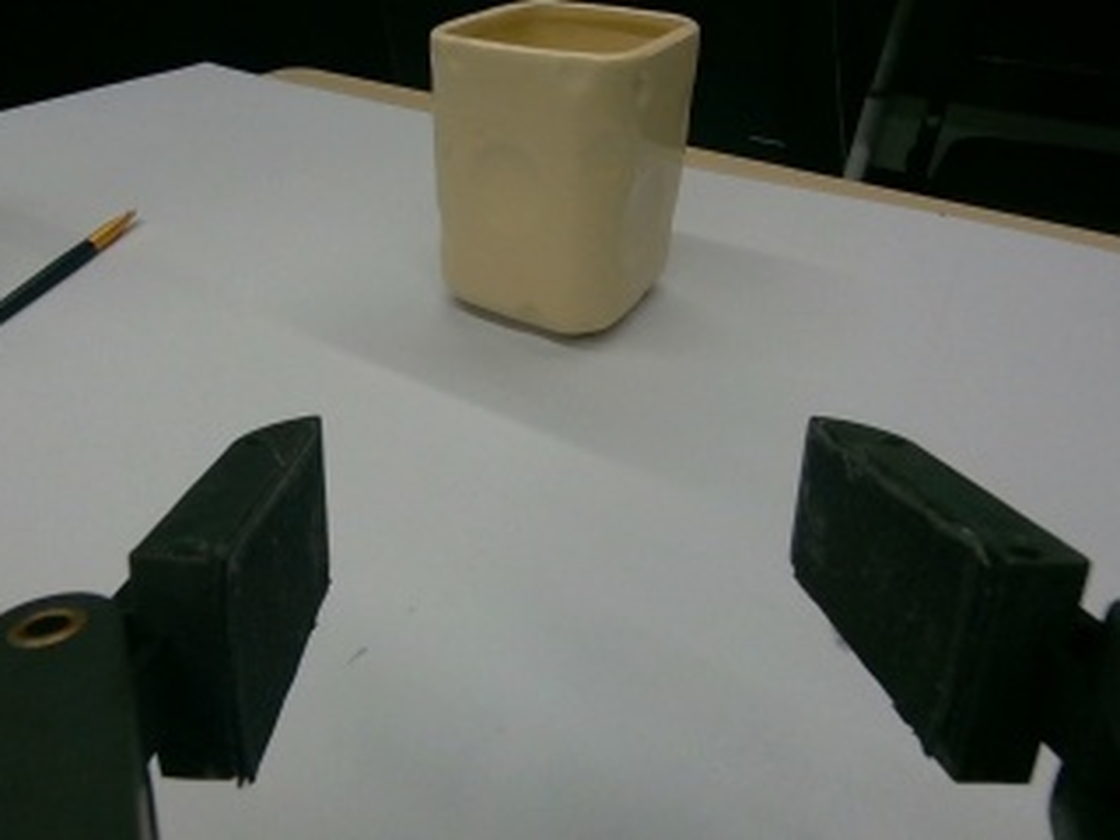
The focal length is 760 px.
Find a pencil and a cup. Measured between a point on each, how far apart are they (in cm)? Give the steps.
Pencil: at (71, 260), depth: about 36.5 cm
Cup: at (561, 78), depth: about 24.8 cm
Offset across the image: about 22.9 cm
Depth offset = 36.5 - 24.8 = 11.7 cm
Distance = sqrt(offset across the image^2 + depth offset^2) = sqrt(22.9^2 + 11.7^2) = 25.7 cm
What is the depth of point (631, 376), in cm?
29.7
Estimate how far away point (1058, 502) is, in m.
0.24
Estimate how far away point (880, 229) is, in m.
0.40
